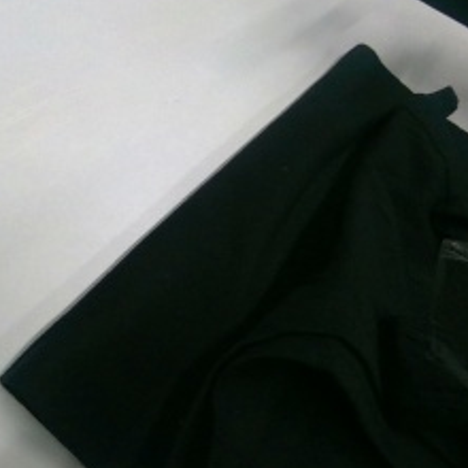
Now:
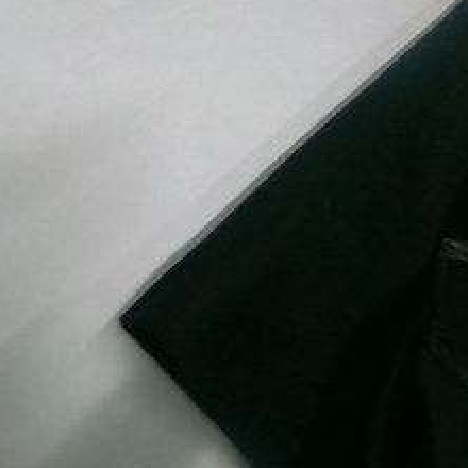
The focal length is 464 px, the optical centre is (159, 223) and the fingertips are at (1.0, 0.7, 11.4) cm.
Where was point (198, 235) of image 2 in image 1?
[65, 309]
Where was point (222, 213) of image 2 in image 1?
[87, 289]
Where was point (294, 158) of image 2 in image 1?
[147, 239]
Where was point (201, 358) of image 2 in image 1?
[62, 406]
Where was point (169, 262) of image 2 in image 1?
[41, 332]
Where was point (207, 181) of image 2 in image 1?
[77, 264]
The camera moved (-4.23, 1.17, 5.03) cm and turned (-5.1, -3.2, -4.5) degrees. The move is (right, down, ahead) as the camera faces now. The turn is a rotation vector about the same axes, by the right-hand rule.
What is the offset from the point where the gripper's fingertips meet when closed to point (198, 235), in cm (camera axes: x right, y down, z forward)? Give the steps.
In image 1: (65, 309)
Lens distortion: small
With the camera's turn undone = (65, 309) rotated by (5.1, 3.2, 4.5) degrees = (88, 260)
Parallax in x = 88 - 198 = -110 px
Pixels from centre = 88 - 159 = -71 px
Depth = (focal length * move right - pixels from centre * move ahead) / parallax = (464 * (-4.23) - (-71) * 5.03) / (-110) = (-1962.72 - (-357.13)) / (-110) = -1605.59 / (-110) = 14.6 cm
Right of the camera = (x - centre x) * depth / focal length = (198 - 159) * 14.6 / 464 = 1.2 cm
Down from the camera = (y - centre y) * depth / focal length = (235 - 223) * 14.6 / 464 = 0.4 cm
From the fingertips = (right, down, depth) - fingertips = (1.2, 0.4, 14.6) - (1.0, 0.7, 11.4) = (0.2, -0.3, 3.2) cm
Is that point where the fingertips would close? no
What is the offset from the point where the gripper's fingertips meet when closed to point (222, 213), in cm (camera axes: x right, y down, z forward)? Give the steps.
In image 1: (87, 289)
Lens distortion: small
With the camera's turn undone = (87, 289) rotated by (5.1, 3.2, 4.5) degrees = (111, 242)
Parallax in x = 111 - 222 = -111 px
Pixels from centre = 111 - 159 = -48 px
Depth = (focal length * move right - pixels from centre * move ahead) / parallax = (464 * (-4.23) - (-48) * 5.03) / (-111) = (-1962.72 - (-241.44)) / (-111) = -1721.28 / (-111) = 15.5 cm
Right of the camera = (x - centre x) * depth / focal length = (222 - 159) * 15.5 / 464 = 2.1 cm
Down from the camera = (y - centre y) * depth / focal length = (213 - 223) * 15.5 / 464 = -0.3 cm
From the fingertips = (right, down, depth) - fingertips = (2.1, -0.3, 15.5) - (1.0, 0.7, 11.4) = (1.1, -1.0, 4.1) cm
Is that point where the fingertips would close? no
